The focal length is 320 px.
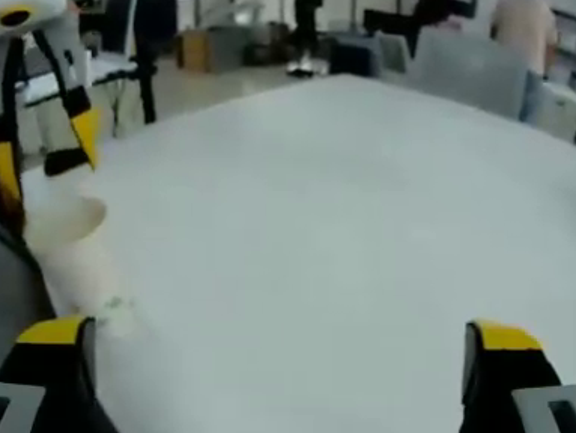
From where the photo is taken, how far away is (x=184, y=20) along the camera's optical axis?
4804mm

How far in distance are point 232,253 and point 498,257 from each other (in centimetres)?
32.4

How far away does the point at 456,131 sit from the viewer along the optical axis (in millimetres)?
700

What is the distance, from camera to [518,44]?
155.9 centimetres

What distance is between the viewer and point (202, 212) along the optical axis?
0.408 meters

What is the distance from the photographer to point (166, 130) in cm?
65.7

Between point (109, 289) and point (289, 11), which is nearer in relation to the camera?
point (109, 289)

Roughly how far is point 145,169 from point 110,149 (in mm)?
147

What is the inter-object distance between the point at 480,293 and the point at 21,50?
0.490 m

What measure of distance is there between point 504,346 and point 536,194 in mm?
549

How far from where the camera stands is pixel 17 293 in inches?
9.30

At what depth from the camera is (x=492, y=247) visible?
1.151 feet

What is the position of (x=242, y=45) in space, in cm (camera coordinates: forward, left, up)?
(469.9, 73.5, 280.8)

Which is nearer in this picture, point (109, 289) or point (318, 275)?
point (109, 289)

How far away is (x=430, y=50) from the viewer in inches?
39.22

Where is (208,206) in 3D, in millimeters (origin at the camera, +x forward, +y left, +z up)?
(418, 106, 12)

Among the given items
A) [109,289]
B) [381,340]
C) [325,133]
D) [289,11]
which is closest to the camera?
[109,289]

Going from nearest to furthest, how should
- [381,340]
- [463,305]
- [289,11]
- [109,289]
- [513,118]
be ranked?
1. [109,289]
2. [381,340]
3. [463,305]
4. [513,118]
5. [289,11]

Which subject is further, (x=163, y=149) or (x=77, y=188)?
(x=163, y=149)

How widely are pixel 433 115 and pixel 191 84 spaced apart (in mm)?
4087

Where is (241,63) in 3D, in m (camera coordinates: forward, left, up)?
(4.862, 0.771, 2.541)

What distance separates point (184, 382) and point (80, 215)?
15.9 centimetres

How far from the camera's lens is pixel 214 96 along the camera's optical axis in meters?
3.566
